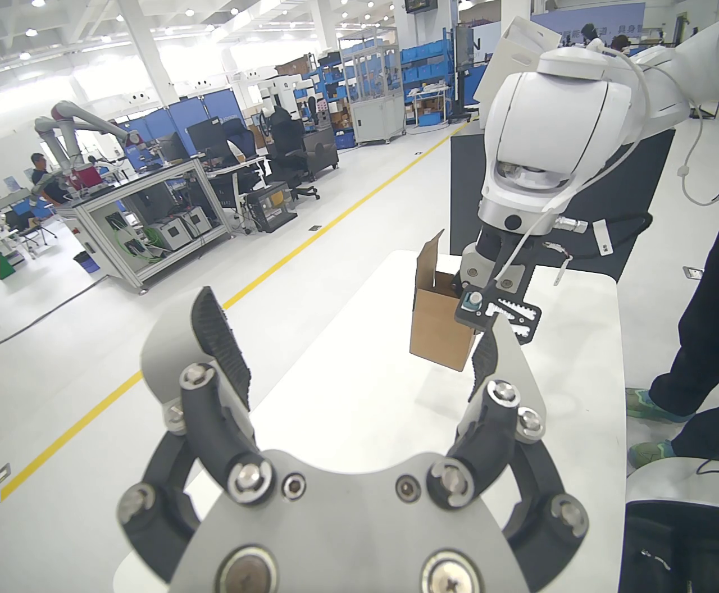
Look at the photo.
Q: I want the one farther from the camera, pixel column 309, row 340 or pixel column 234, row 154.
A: pixel column 234, row 154
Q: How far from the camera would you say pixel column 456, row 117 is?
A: 5.81 m
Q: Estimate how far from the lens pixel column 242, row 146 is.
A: 3.54 m
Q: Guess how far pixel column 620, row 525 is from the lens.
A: 0.29 m
